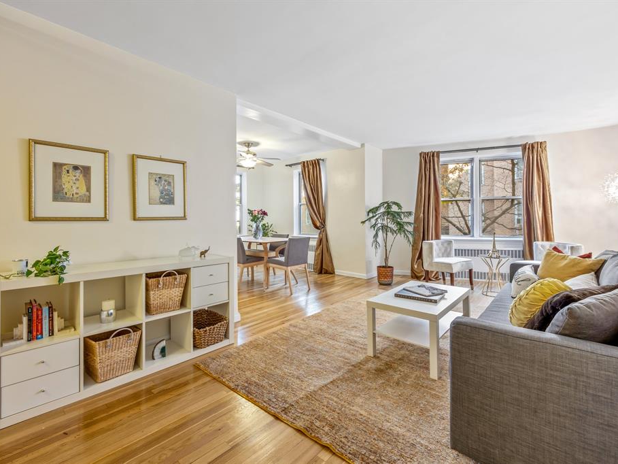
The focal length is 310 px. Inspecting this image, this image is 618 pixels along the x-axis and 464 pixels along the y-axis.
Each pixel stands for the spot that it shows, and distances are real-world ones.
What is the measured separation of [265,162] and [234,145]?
218 centimetres

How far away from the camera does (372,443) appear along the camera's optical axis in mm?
1541

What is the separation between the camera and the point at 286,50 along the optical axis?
2.39 meters

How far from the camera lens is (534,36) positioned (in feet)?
7.28

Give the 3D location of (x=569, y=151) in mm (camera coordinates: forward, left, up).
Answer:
(4722, -4041, 1251)

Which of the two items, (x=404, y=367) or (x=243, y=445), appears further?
(x=404, y=367)

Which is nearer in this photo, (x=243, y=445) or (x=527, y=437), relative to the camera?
(x=527, y=437)

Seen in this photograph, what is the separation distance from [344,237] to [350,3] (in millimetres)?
4373

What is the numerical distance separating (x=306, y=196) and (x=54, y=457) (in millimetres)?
5387

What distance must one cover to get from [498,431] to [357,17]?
241cm

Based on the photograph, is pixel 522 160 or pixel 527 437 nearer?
pixel 527 437

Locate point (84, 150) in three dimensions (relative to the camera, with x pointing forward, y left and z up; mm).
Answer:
(2250, 1642, 600)

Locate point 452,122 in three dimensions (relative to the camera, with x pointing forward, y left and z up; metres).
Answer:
(4.23, -1.99, 1.52)

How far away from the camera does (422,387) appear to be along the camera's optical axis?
6.71 feet

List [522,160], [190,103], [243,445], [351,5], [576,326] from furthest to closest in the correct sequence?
[522,160] → [190,103] → [351,5] → [243,445] → [576,326]

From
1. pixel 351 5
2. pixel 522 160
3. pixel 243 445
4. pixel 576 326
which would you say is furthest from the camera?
pixel 522 160

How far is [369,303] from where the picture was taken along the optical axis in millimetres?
2515

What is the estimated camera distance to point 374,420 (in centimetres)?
171

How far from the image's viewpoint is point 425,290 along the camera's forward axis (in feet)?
8.75

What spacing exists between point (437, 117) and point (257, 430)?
4014mm

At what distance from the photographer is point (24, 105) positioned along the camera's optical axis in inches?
79.7

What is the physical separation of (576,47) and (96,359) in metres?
4.14

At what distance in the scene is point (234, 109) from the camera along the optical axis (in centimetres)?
321
